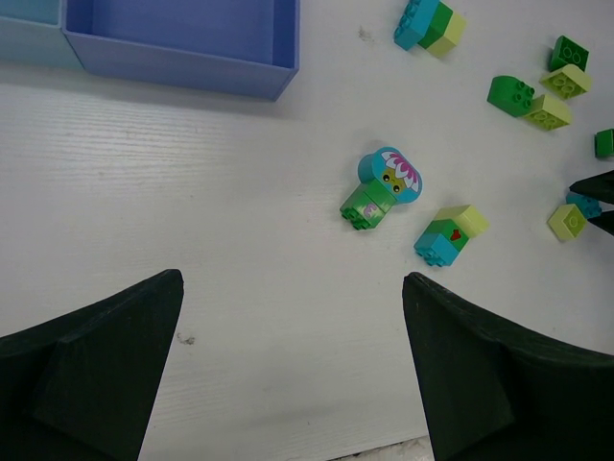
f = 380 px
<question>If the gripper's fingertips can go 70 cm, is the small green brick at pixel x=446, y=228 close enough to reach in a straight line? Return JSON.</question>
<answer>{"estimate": true}</answer>
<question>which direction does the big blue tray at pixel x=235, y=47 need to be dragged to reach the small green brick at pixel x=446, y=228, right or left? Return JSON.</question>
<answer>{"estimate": "right"}</answer>
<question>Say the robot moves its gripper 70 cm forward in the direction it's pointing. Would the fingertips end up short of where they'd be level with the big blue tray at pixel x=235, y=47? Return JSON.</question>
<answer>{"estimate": false}</answer>
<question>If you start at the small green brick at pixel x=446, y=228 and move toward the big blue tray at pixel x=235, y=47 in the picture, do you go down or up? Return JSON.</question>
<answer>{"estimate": "up"}</answer>
